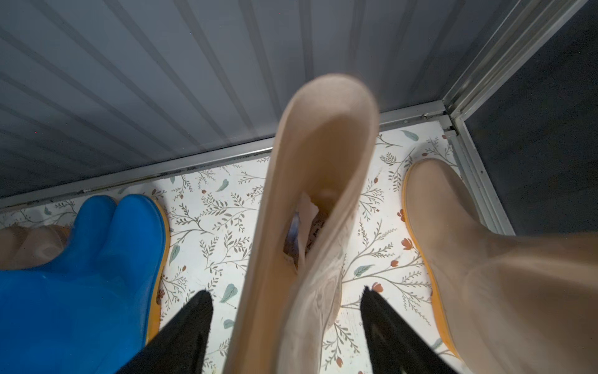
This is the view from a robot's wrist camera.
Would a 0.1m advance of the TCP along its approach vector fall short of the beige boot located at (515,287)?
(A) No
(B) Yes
A
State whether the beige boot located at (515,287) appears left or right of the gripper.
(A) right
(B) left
A
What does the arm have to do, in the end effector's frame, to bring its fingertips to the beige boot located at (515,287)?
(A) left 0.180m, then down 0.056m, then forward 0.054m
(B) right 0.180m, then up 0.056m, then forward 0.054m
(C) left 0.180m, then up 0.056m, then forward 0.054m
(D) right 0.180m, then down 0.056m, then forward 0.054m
D
